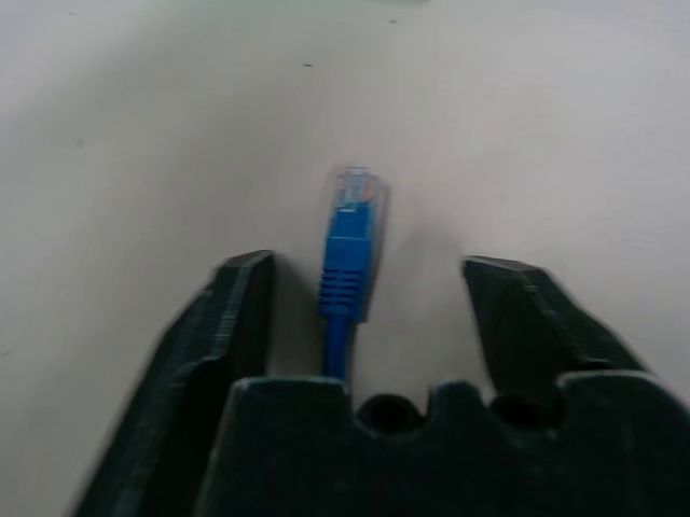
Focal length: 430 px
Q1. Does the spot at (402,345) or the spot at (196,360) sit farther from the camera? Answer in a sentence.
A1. Seen from the camera, of the spot at (402,345) and the spot at (196,360) the further one is the spot at (402,345).

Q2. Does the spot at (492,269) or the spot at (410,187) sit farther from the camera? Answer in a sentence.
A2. Seen from the camera, of the spot at (492,269) and the spot at (410,187) the further one is the spot at (410,187).

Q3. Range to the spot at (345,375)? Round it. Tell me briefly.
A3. The camera depth at the spot at (345,375) is 10 cm.

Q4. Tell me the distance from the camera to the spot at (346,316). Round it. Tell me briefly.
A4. The spot at (346,316) sits 10 cm from the camera.

